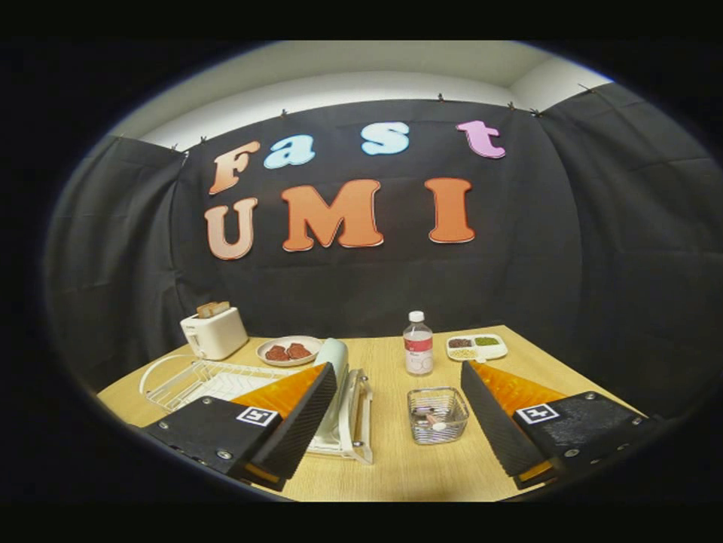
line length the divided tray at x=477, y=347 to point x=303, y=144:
36.9 inches.
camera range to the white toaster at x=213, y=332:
24.2 inches.
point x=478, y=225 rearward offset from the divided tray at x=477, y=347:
5.9 inches.
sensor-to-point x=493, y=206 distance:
27.6 inches.
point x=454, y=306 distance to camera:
29.4 inches.
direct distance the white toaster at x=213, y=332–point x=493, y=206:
38.7 inches.
